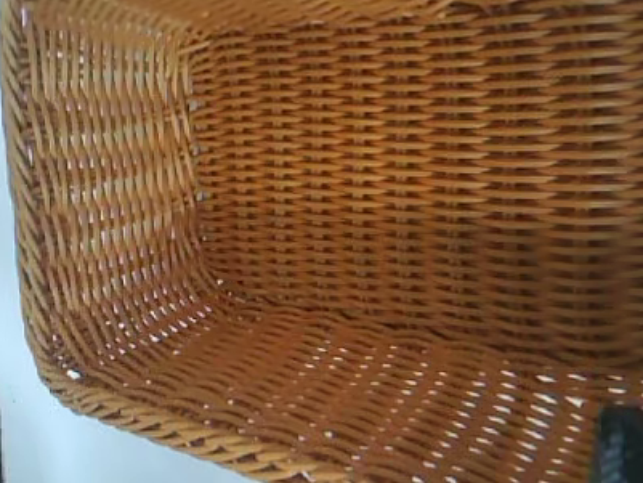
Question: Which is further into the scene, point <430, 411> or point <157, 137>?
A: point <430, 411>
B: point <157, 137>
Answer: B

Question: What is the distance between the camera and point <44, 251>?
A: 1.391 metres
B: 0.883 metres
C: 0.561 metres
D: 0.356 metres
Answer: D

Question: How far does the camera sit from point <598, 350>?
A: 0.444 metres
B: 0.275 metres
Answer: B

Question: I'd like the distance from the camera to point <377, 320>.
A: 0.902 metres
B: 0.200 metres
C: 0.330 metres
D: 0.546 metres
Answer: C

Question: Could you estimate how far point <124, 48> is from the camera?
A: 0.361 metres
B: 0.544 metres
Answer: A

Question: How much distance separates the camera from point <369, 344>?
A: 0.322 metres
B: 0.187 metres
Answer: A

